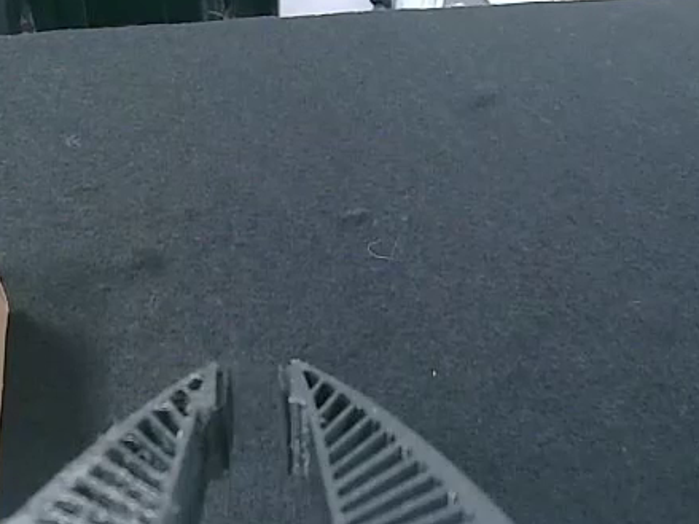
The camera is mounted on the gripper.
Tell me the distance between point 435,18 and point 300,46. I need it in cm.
7.7cm.

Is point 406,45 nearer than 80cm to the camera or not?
Yes.

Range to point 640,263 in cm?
27.8cm.

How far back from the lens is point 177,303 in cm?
25.4cm.

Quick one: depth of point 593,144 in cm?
32.5cm.

